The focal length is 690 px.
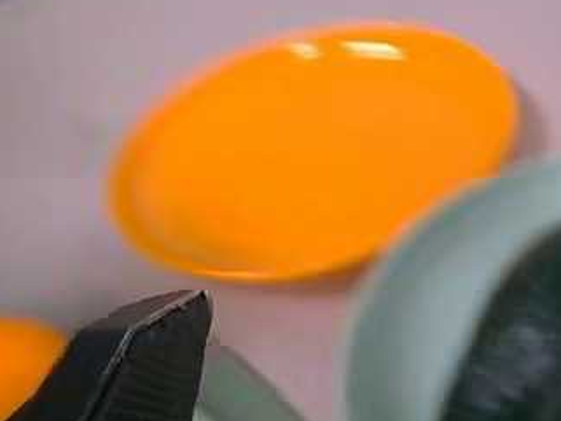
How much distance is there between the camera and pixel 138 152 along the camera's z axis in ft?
1.178

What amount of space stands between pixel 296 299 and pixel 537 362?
11.2cm

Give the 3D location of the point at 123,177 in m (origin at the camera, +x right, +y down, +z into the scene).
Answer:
(-0.073, -0.015, 0.342)

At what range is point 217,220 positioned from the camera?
31.6cm

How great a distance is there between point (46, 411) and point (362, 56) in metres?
0.346

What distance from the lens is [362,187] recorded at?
0.307 metres

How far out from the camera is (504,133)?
293mm

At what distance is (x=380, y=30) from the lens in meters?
0.387

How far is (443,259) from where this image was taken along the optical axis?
0.242 metres

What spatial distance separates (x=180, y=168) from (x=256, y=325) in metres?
0.119

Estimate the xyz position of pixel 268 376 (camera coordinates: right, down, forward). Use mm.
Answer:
(-4, 58, 239)

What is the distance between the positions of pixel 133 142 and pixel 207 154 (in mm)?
37

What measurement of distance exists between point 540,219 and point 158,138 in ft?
0.670

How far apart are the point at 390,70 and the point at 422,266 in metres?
0.168

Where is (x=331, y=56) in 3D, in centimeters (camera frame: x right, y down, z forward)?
(3.0, -8.7, 39.9)

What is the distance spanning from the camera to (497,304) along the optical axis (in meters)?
0.191

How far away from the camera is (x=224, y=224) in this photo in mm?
313

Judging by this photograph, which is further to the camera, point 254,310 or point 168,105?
point 168,105

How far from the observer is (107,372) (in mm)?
72
